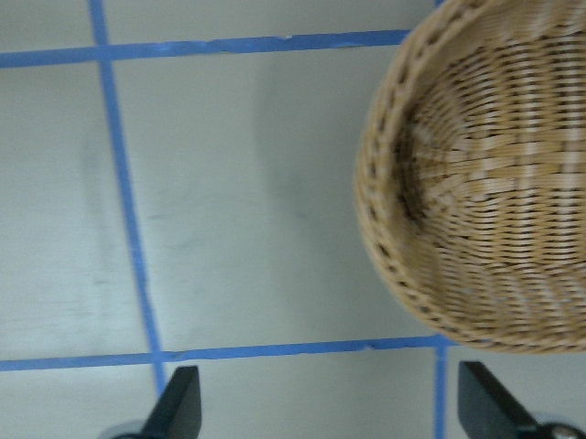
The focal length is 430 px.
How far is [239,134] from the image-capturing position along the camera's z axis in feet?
1.014

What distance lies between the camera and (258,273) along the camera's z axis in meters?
0.337

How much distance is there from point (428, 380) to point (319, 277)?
13.4cm

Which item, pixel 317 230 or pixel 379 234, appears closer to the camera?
pixel 379 234

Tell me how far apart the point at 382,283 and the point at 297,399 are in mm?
126

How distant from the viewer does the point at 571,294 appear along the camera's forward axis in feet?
1.013

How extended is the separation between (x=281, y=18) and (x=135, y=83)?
11.1 centimetres

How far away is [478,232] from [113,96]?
283 mm

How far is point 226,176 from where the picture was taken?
316 mm

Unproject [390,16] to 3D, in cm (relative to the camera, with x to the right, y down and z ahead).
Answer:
(6.5, -13.9, 29.1)

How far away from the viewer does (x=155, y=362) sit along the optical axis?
1.165 ft

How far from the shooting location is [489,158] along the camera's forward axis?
0.305 m

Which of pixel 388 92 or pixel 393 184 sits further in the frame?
pixel 393 184

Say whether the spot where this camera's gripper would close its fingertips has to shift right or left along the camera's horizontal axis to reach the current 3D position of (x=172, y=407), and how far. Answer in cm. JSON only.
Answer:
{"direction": "left", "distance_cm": 4.6}

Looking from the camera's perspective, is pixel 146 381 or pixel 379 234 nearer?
pixel 379 234

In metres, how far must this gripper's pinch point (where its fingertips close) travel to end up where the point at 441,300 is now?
0.152

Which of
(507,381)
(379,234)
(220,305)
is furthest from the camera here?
(507,381)

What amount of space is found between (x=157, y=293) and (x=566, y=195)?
12.56 inches

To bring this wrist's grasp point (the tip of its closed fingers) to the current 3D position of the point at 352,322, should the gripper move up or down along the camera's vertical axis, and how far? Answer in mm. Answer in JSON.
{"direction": "down", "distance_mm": 27}

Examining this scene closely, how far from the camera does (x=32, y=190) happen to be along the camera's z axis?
31.7 cm

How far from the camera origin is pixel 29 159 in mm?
311

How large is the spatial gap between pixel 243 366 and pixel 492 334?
196 millimetres

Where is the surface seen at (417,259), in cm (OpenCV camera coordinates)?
(8.7, 2.8, 30.1)

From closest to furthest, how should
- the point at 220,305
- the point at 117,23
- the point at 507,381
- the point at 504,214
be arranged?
the point at 117,23
the point at 504,214
the point at 220,305
the point at 507,381

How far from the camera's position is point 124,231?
0.326 meters

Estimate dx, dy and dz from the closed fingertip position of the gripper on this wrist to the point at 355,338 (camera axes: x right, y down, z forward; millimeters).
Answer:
(39, 41, 193)

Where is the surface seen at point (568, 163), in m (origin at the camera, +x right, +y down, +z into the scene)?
(0.197, -0.041, 0.306)
